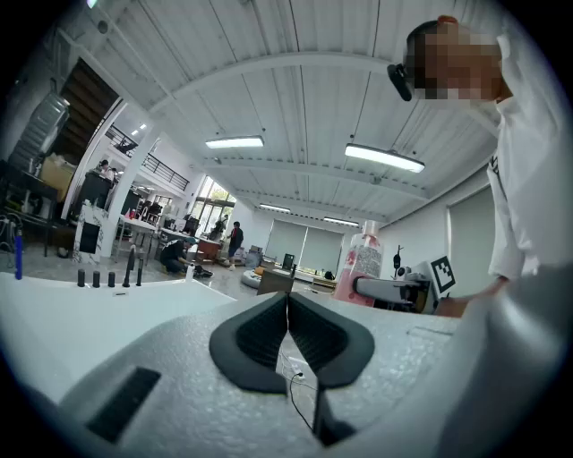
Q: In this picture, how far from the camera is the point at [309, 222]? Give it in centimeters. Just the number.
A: 581.7
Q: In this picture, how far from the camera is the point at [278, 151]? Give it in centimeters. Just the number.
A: 247.4
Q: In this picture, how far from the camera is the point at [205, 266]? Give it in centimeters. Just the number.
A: 366.2
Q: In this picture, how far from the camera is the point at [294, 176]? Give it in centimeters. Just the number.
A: 323.6
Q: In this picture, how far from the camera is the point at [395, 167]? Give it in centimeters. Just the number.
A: 193.4
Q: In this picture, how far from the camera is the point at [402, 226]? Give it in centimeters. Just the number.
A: 330.2
